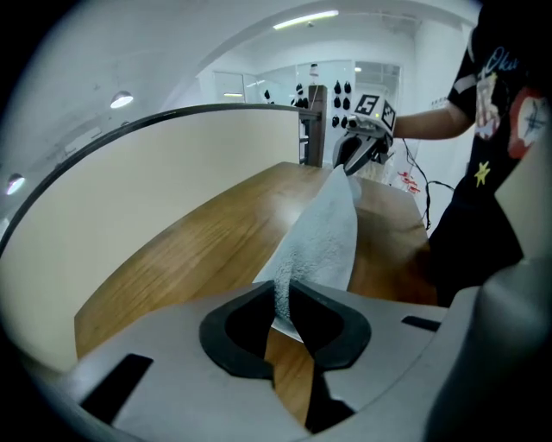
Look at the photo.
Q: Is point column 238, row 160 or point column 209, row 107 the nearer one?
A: point column 209, row 107
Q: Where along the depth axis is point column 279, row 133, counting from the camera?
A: 536mm
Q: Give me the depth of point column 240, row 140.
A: 394mm
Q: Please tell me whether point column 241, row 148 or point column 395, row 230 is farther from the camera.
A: point column 241, row 148
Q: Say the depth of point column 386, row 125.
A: 185mm
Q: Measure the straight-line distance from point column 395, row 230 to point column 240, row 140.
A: 522mm
